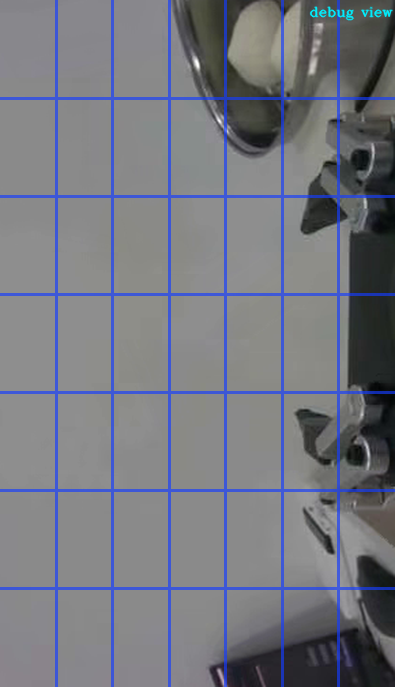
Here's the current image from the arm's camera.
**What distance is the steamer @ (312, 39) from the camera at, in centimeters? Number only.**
29.3

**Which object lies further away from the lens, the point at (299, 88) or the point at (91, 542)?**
point at (91, 542)

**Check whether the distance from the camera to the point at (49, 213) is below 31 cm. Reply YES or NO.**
NO.

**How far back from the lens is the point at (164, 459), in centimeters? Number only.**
71.0

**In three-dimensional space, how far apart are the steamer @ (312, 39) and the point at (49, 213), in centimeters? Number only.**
46.9

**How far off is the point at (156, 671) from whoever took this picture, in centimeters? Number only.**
73.6

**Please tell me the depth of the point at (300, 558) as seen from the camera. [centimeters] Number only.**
75.4

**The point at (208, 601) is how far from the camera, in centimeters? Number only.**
73.9

